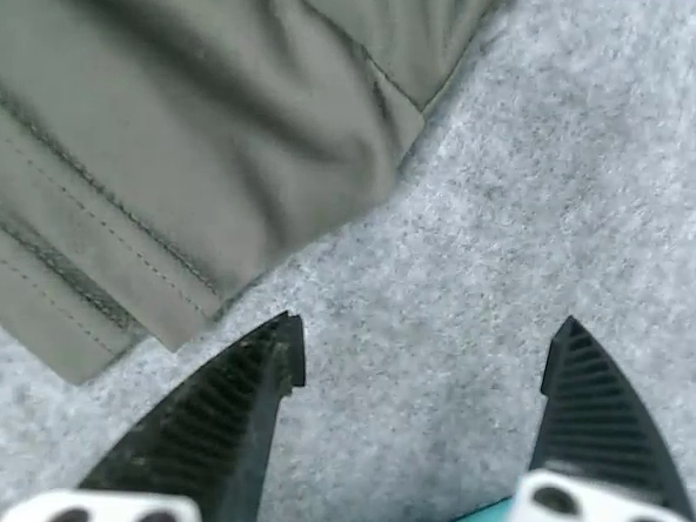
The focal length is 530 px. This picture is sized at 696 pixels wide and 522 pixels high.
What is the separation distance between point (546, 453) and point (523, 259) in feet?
0.297

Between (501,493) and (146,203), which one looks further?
(501,493)

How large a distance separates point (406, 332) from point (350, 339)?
18 millimetres

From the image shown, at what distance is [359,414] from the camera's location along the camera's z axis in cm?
16.7

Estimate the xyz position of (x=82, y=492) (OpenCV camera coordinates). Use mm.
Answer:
(-38, 33, 76)

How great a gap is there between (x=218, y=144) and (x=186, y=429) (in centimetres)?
7.1

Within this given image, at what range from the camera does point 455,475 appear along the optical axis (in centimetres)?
18.5

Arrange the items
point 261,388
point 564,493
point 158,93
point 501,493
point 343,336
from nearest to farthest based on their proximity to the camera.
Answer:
point 564,493, point 261,388, point 158,93, point 343,336, point 501,493

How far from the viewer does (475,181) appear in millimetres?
157

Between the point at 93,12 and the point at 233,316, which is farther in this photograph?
the point at 233,316

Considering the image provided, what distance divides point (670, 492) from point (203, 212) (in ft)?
0.368

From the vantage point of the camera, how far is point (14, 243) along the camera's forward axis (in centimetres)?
12.6

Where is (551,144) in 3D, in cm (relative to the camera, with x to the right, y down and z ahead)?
(6.0, -3.5, 15.9)

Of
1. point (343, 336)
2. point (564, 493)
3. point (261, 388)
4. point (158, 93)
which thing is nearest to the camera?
point (564, 493)

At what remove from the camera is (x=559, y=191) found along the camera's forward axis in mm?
164

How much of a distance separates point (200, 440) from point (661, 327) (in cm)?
16.9

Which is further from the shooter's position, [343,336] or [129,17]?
[343,336]

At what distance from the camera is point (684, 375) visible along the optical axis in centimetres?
20.1

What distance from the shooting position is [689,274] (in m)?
0.186

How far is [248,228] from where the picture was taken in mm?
141

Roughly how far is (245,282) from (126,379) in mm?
40

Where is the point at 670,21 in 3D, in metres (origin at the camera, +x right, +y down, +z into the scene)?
(0.095, -0.070, 0.157)

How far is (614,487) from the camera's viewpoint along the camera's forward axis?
79 mm
